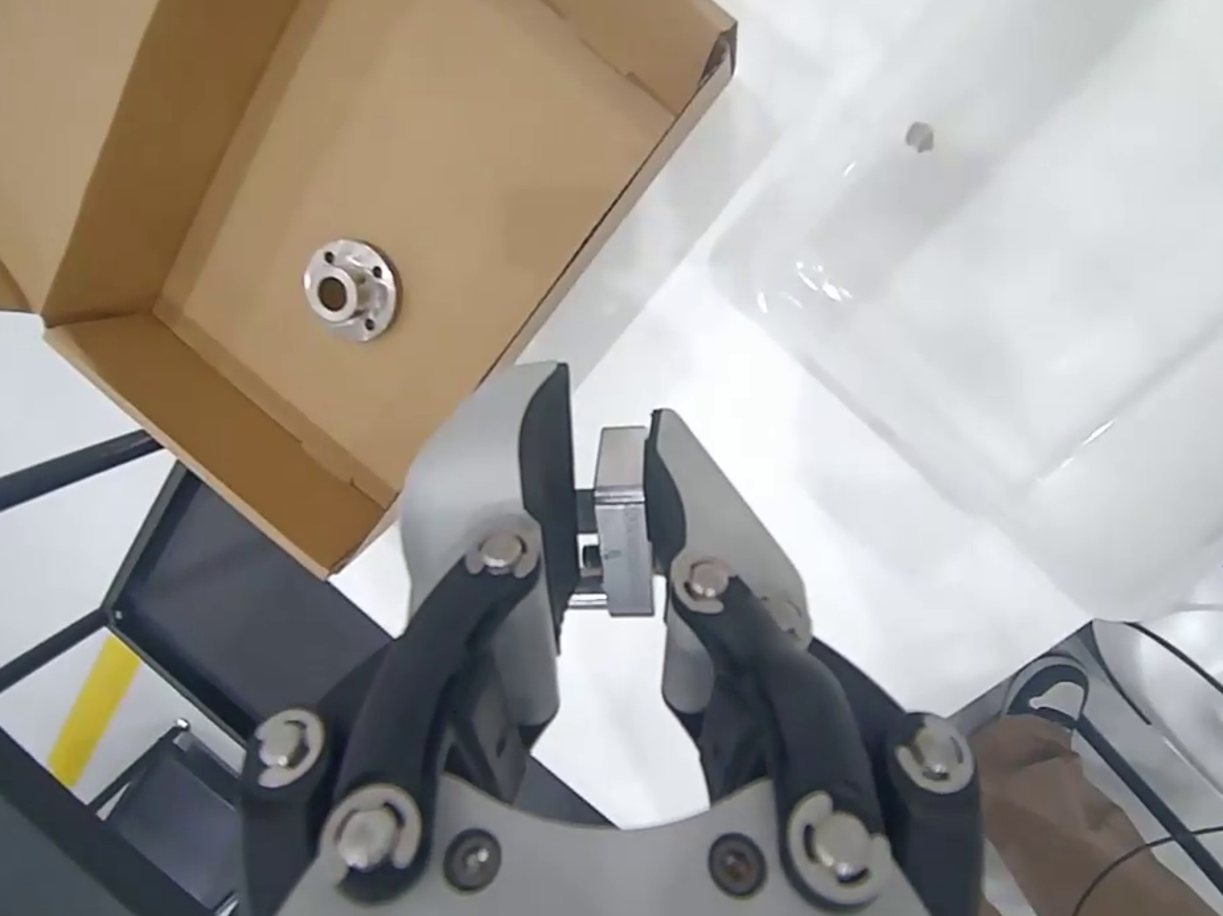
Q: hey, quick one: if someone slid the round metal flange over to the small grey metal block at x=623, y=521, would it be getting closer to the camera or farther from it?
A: closer
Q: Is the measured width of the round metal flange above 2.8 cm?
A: yep
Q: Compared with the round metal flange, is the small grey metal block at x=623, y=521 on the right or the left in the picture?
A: right
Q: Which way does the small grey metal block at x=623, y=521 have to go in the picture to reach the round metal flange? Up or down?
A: up
